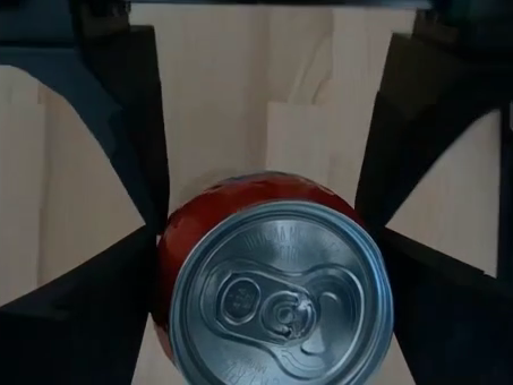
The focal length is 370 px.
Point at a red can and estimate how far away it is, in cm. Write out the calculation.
Position in the image: (265, 309)
Edge pixels: (159, 277), (385, 277)
Apparent size = 385 − 159 = 226 px
Real size ≈ 5.6 cm
Distance = focal length × real size ÷ apparent size = 370 × 5.6 ÷ 226 = 9.2 cm
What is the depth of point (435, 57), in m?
0.094
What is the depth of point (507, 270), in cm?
29.2
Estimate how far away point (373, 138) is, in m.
0.130
